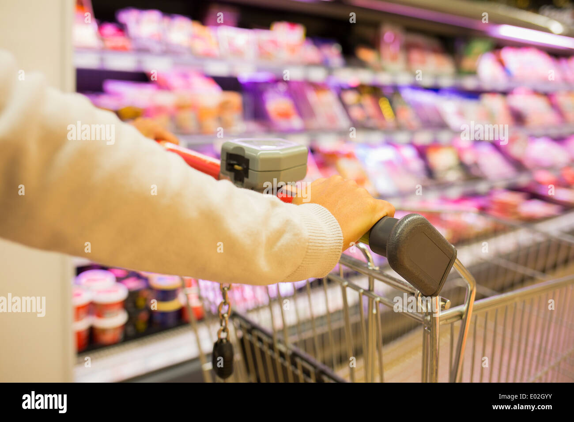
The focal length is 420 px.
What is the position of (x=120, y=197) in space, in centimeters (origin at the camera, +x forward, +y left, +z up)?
(50, 20, 2)

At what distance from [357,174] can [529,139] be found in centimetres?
267

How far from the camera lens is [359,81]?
292cm

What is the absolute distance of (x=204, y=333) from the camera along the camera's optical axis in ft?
7.04

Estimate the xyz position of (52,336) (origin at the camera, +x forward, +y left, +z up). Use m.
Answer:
(1.57, 0.88, -0.47)

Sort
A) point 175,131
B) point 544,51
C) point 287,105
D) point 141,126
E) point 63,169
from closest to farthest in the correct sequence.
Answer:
point 63,169, point 141,126, point 175,131, point 287,105, point 544,51

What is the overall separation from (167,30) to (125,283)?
4.12 ft

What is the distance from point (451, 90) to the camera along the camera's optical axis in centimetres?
385

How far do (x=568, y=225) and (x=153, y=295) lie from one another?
3995mm

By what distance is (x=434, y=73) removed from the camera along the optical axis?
3.13 metres

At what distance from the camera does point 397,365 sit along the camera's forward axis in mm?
1623

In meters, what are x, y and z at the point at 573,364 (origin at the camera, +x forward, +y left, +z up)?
(1.62, -1.12, -0.60)

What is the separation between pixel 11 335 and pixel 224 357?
3.39 ft

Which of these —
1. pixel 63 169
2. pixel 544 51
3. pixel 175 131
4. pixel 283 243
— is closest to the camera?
pixel 63 169

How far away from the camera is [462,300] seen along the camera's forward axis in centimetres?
246

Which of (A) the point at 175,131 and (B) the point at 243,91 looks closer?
(A) the point at 175,131

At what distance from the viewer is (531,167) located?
401cm

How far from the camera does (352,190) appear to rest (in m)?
0.72

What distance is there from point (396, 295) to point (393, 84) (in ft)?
5.77

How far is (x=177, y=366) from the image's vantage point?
6.49ft

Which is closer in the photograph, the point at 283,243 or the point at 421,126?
the point at 283,243

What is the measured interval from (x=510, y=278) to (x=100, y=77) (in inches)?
125
